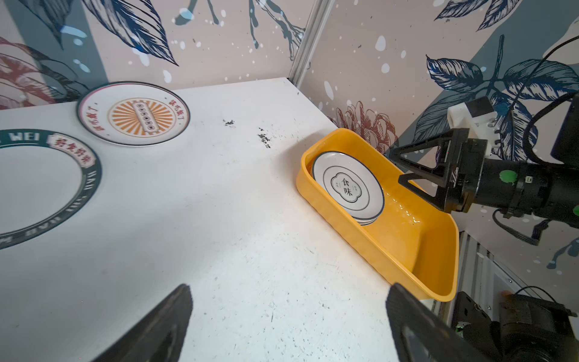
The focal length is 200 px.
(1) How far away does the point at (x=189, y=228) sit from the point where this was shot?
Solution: Maybe 12.7 in.
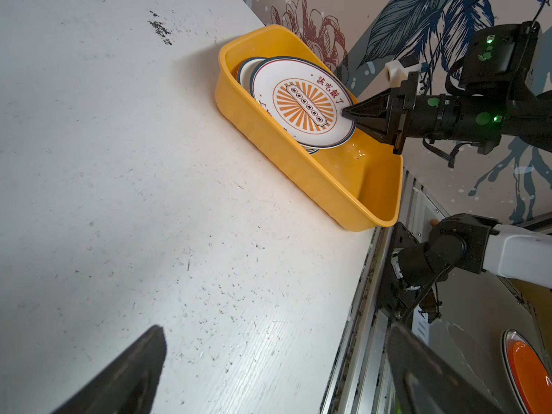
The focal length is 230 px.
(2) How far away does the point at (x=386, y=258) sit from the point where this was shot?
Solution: Maybe 16.5 in.
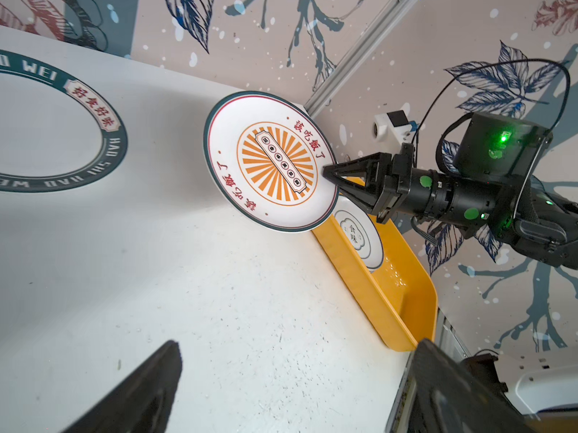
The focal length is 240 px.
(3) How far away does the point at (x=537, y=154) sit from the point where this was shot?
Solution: Maybe 9.3 in.
